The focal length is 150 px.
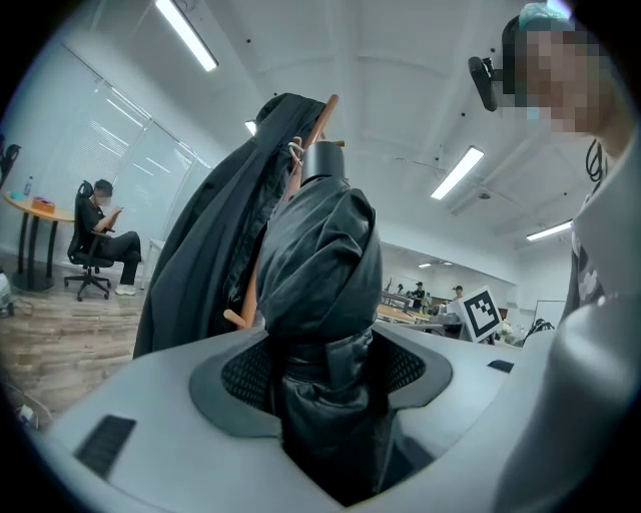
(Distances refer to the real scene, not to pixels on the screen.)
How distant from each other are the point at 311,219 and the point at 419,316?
4106mm

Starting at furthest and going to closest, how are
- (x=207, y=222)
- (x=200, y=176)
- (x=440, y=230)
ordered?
1. (x=440, y=230)
2. (x=200, y=176)
3. (x=207, y=222)

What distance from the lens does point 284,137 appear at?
14.01 inches

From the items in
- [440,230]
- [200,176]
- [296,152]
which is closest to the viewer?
[296,152]

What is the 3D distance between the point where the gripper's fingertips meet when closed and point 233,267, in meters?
0.29

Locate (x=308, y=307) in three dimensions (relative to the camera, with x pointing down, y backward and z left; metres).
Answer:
(0.031, -0.085, 0.007)

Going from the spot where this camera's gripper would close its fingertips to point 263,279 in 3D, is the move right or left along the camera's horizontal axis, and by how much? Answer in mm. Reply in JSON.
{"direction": "left", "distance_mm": 48}

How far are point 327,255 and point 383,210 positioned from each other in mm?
3995

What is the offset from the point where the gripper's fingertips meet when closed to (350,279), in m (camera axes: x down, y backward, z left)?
(-0.039, 0.022, -0.009)

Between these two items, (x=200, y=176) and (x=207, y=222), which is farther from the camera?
(x=200, y=176)

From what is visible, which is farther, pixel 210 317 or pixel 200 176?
pixel 200 176

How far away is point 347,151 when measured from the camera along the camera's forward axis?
3.12 meters

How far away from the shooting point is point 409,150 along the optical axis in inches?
97.48

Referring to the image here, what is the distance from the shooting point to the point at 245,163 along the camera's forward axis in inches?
11.71

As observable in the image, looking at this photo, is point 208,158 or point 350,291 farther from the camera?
point 208,158

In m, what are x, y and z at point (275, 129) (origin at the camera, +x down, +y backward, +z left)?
(-0.344, -0.340, 0.126)

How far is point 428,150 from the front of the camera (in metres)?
2.22

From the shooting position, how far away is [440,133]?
174.9 centimetres

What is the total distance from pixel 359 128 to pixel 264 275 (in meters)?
3.52

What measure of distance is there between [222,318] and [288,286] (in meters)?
0.32

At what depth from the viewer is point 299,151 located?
1.013 ft

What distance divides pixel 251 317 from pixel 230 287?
0.283 feet

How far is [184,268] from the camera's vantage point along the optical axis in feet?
0.72

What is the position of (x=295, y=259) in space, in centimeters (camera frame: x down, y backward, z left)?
(0.3, -9.0, 1.5)

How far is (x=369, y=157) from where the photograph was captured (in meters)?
3.05

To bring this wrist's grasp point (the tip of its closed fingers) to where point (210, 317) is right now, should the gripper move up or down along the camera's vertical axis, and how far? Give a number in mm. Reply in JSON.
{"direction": "down", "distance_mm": 83}

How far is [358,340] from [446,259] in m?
4.52
